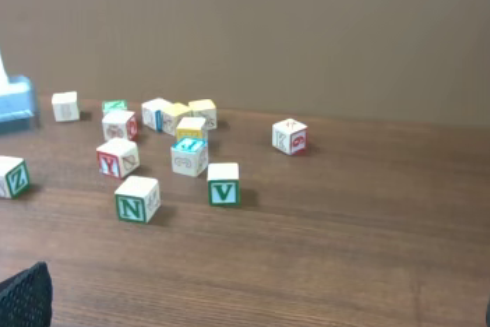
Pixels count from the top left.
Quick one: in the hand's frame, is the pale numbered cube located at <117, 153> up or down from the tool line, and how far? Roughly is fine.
0.15 metres down.

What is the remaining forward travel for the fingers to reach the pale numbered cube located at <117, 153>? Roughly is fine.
About 0.35 metres.

